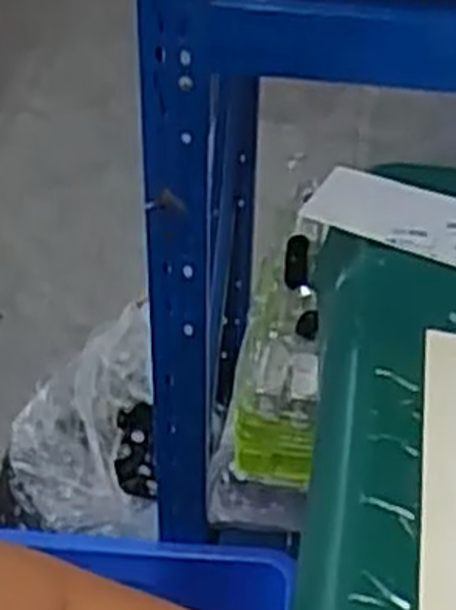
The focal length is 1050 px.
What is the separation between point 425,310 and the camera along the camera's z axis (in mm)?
634

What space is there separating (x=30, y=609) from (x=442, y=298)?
0.379 m

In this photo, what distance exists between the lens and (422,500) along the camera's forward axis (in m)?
0.497

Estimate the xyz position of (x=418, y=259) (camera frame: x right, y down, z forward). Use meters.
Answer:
(0.122, -0.029, 0.676)

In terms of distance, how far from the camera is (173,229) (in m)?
0.837

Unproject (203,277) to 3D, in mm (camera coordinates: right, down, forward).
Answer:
(-20, -21, 856)

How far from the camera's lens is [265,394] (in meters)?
0.942

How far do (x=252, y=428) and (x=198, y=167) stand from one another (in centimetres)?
27.8

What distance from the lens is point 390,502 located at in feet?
1.660

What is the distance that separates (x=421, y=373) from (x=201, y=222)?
0.915 ft

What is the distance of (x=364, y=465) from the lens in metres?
0.537

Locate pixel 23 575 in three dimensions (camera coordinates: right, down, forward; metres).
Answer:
(-0.068, 0.090, 0.345)

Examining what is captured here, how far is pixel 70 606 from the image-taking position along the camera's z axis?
341 millimetres

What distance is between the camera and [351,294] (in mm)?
679

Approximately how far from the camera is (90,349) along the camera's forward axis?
54.39 inches

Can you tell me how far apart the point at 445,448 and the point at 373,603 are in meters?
0.099
